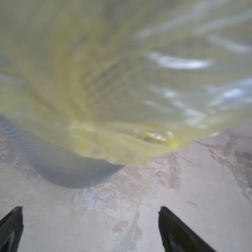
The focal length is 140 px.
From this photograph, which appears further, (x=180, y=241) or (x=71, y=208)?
(x=71, y=208)

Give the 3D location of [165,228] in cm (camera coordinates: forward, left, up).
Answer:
(9.4, -2.2, -5.7)

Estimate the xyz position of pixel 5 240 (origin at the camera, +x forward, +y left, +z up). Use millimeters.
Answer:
(62, 62, -56)

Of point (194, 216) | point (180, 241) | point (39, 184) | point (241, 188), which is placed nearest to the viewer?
point (180, 241)

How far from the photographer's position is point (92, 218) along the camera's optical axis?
212mm

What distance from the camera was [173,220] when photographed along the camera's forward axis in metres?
0.086

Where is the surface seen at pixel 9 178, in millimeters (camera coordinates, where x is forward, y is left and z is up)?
(189, 181, -79)

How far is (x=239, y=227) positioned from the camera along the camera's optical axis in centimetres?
29.5

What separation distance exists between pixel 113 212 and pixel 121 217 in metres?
0.014

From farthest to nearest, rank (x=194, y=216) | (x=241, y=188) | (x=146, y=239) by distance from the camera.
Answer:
1. (x=241, y=188)
2. (x=194, y=216)
3. (x=146, y=239)

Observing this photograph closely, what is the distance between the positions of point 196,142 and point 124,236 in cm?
23.4

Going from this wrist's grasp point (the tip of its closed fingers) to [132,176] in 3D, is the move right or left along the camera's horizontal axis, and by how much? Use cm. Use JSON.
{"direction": "right", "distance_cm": 3.1}

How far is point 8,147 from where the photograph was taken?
206 millimetres

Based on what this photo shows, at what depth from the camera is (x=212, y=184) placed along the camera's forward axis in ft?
1.036

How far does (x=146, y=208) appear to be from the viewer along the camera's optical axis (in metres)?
0.249

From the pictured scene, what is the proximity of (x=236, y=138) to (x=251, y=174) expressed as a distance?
7.4 centimetres

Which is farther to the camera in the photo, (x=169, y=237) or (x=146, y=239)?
(x=146, y=239)

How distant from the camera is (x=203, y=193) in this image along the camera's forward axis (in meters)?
0.300

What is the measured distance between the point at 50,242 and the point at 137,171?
0.170 metres

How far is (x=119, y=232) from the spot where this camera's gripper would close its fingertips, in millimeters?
160

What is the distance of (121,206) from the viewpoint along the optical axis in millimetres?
235

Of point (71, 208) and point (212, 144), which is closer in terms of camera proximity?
point (71, 208)

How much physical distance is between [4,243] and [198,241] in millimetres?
94

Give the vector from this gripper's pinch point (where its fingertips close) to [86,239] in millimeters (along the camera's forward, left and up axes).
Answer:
(104, 34, -103)

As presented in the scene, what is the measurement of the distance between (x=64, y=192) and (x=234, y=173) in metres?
0.338

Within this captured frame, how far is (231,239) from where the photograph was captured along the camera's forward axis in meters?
0.280
